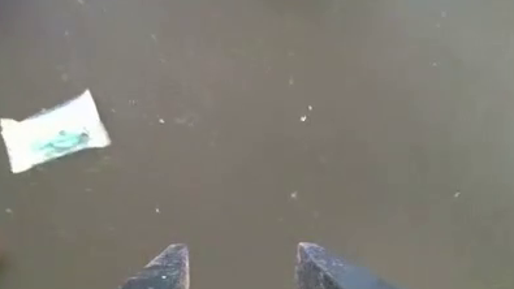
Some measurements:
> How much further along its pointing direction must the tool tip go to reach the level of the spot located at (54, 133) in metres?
0.202
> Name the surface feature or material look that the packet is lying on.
a plain grey-brown surface
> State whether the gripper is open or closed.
open
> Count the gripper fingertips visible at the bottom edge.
two
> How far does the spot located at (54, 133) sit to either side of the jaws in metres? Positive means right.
-0.123
